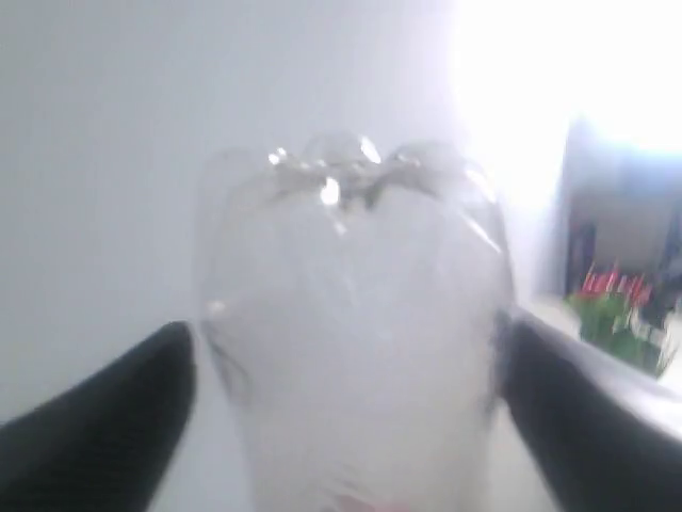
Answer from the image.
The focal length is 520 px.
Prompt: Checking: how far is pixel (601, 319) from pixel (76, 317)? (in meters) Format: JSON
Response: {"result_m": 1.078}

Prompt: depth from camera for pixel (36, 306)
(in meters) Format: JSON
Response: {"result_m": 0.393}

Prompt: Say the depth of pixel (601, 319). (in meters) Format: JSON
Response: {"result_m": 1.152}

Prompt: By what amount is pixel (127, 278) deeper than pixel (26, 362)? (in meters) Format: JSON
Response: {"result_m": 0.063}

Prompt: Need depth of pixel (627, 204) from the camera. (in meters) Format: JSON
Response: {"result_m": 1.555}

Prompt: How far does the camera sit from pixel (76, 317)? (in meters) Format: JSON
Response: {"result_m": 0.416}

